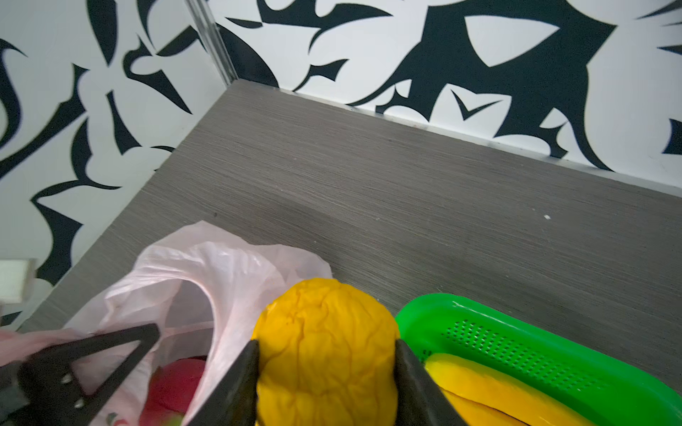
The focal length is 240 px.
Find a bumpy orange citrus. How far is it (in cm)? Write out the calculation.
Pixel: (325, 332)
Opposite edges: (260, 352), (394, 352)
Apparent size = 394 - 260 = 134 px
Physical size ~ 4.6 cm
Depth = focal length * physical size / apparent size = 240 * 4.6 / 134 = 8.2 cm
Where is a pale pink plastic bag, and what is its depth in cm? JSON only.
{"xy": [202, 281], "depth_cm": 20.0}
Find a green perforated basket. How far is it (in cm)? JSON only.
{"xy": [607, 389], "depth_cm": 22.3}
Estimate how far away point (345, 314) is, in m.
0.084
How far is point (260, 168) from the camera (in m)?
0.488
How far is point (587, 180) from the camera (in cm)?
40.0
